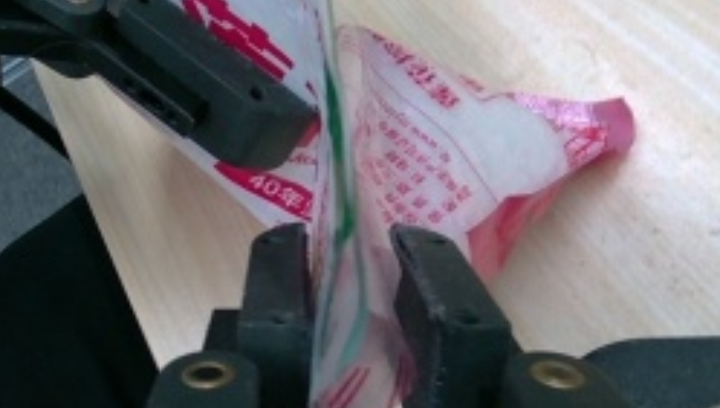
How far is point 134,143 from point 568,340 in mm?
175

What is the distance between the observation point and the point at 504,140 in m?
0.17

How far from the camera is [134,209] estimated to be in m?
0.23

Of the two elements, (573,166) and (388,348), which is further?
(573,166)

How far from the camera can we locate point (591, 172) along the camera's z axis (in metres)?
0.20

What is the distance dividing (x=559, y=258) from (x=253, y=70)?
116 millimetres

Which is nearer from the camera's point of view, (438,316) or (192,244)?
(438,316)

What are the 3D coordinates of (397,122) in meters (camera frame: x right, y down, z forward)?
(0.009, -0.019, 0.154)

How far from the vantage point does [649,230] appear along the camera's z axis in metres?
0.19

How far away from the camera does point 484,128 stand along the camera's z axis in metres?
0.17

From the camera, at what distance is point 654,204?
0.20 metres

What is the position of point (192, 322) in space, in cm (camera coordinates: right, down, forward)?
(-5.8, 4.1, 21.1)

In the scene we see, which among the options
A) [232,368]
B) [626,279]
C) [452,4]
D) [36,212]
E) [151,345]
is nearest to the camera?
[232,368]

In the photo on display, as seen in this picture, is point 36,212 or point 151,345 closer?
point 151,345

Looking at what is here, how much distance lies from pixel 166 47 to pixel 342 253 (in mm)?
55

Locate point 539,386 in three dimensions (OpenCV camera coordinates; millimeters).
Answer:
(19, 20, 70)

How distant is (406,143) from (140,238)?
0.12 meters

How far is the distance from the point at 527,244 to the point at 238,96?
11.5 cm

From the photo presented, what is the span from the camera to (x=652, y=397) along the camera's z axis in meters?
0.10

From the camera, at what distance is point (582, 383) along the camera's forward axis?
7.1 cm

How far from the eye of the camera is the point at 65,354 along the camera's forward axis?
12.01 inches

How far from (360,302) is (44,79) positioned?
9.60 inches

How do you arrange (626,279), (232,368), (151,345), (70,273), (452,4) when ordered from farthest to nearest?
1. (70,273)
2. (452,4)
3. (151,345)
4. (626,279)
5. (232,368)
